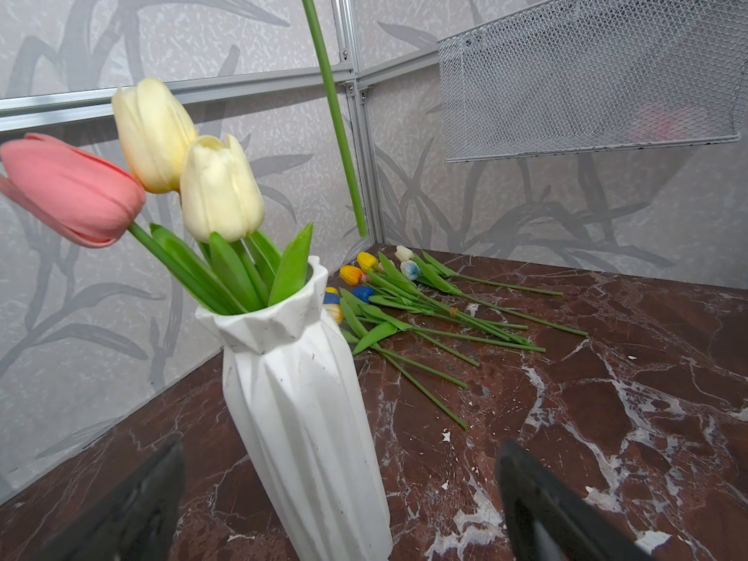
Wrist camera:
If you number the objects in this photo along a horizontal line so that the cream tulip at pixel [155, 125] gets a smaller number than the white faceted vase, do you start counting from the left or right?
left
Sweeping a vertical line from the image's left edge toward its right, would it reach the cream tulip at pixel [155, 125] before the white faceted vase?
yes
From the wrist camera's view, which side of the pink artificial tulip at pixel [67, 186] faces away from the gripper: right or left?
left
